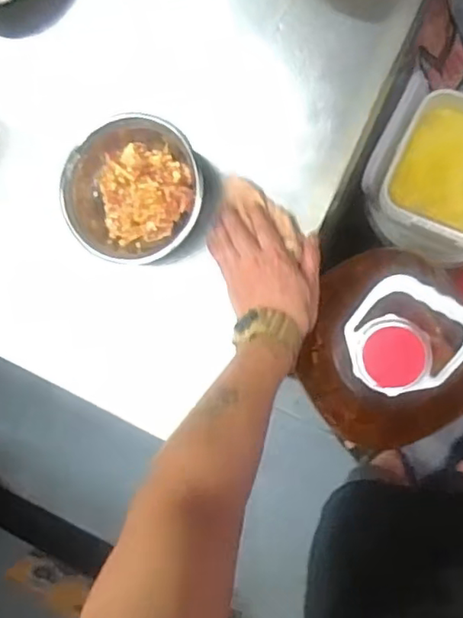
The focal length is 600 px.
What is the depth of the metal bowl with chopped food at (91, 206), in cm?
75.5
